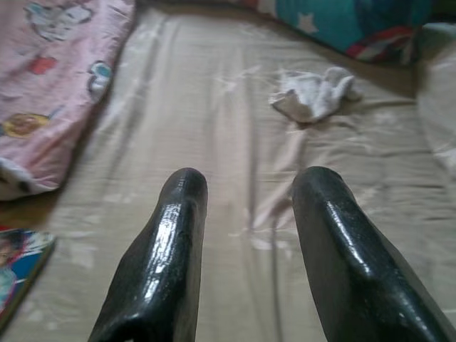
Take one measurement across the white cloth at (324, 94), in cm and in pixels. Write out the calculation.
Physical span ~ 20.2 cm
Endpoints: (269, 99), (360, 91)
Span in the image = sqrt((360 - 269)**2 + (99 - 91)**2) = 91 px
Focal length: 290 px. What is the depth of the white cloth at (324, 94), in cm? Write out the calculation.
Depth = focal length * physical span / span in the image = 290 * 20.2 / 91 = 64.4 cm
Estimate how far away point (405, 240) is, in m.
0.407
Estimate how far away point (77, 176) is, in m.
0.467
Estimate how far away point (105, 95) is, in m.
0.595
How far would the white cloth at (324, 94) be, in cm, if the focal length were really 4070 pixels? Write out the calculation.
Depth = focal length * physical span / span in the image = 4070 * 20.2 / 91 = 903.5 cm
